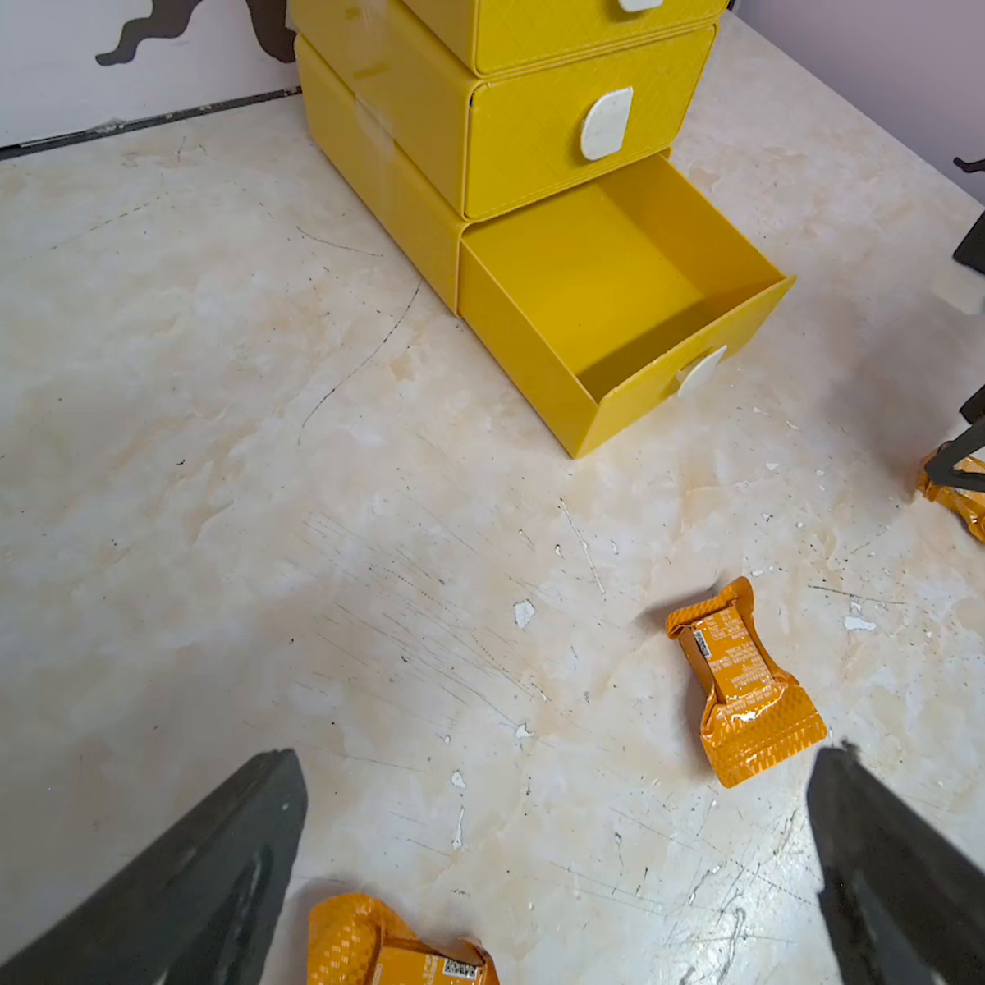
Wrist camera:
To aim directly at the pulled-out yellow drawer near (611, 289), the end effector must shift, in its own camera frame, up.
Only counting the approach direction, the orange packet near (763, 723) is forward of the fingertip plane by 5 inches.
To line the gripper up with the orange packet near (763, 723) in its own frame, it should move 4 inches to the right and 6 inches down.
